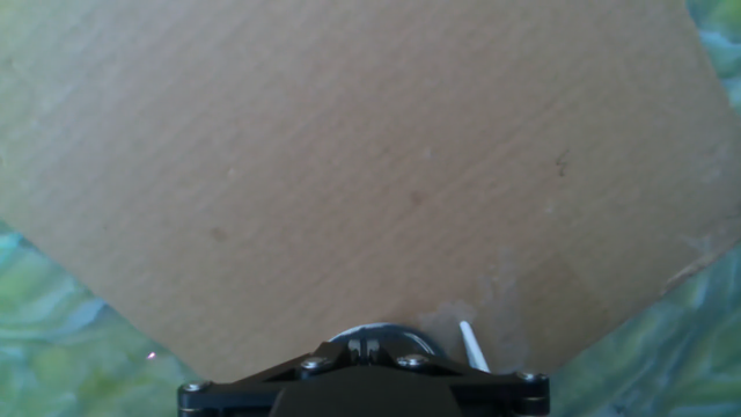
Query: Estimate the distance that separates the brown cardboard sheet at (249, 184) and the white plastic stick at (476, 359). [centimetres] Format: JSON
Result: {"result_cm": 13.4}
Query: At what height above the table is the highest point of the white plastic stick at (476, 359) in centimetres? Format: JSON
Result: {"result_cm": 4.5}
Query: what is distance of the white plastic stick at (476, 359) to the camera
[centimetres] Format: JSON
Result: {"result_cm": 24.6}
